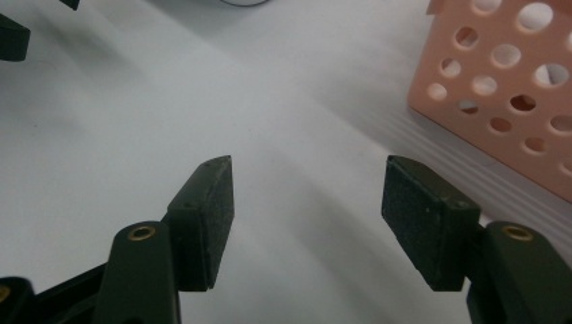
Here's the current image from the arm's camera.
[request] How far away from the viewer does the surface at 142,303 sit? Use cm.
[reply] 4.9
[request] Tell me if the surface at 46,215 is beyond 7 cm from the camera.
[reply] Yes
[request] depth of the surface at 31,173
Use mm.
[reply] 161
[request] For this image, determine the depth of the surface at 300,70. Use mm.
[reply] 181
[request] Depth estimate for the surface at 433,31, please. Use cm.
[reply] 11.8
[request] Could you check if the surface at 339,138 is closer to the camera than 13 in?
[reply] Yes
